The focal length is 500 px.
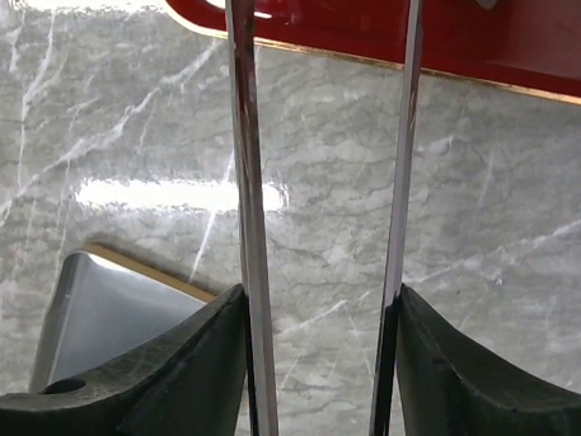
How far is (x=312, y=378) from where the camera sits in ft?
0.99

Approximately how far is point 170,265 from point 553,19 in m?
0.23

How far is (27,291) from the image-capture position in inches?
12.27

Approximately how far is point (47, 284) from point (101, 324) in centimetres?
3.9

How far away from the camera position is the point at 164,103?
25.3 cm

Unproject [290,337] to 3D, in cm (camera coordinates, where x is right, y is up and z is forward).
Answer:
(0.0, -7.0, 29.2)

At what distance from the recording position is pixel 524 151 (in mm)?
230

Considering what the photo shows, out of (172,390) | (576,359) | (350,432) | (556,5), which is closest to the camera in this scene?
(172,390)

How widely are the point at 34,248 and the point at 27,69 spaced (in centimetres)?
10.0

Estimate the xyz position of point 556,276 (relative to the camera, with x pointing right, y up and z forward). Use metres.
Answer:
(0.140, -0.031, 0.250)

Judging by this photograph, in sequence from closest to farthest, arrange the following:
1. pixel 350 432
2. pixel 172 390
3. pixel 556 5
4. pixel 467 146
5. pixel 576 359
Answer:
1. pixel 172 390
2. pixel 556 5
3. pixel 467 146
4. pixel 576 359
5. pixel 350 432

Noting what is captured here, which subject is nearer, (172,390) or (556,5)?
(172,390)

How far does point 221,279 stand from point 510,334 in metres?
0.17

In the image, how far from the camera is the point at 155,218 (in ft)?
0.91

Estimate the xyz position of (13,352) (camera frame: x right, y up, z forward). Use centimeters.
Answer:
(-17.6, -8.6, 33.2)

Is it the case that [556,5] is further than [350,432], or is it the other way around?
[350,432]

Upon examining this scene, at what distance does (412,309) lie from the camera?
11.8 centimetres

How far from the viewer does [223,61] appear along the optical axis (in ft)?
0.79

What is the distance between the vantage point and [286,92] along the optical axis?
0.789ft

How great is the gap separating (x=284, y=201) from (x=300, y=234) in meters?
0.02

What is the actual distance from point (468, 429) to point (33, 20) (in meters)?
0.27

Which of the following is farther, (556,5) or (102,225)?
(102,225)

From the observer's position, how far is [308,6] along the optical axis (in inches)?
8.73
